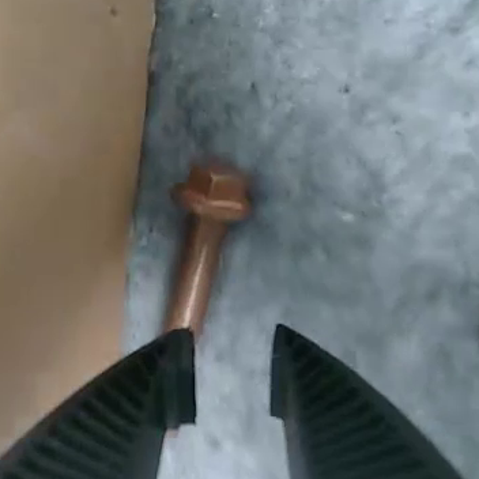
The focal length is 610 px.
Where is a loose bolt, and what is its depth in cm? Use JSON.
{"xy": [202, 244], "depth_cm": 14.6}
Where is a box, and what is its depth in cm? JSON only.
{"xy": [41, 215], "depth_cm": 11.5}
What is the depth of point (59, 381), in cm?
13.6
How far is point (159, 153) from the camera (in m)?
0.157
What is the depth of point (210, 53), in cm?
15.0
